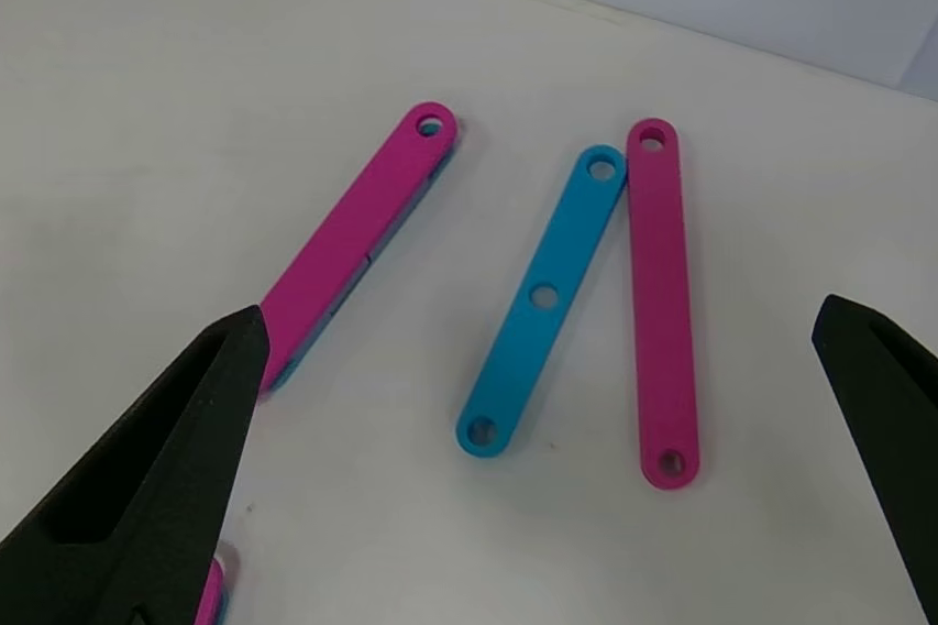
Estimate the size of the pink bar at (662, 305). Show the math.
Physical size ≈ 12.7 cm
Edges: (654, 119), (671, 489)
Apparent size = √((671 - 654)² + (489 - 119)²) = 370 px
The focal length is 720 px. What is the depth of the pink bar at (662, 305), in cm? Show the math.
Distance = focal length × physical size / apparent size = 720 × 12.7 / 370 = 24.7 cm
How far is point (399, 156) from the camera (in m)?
0.256
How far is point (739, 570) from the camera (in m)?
0.225
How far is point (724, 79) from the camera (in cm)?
26.1
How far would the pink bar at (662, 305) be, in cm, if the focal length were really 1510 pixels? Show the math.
Distance = focal length × physical size / apparent size = 1510 × 12.7 / 370 = 51.8 cm
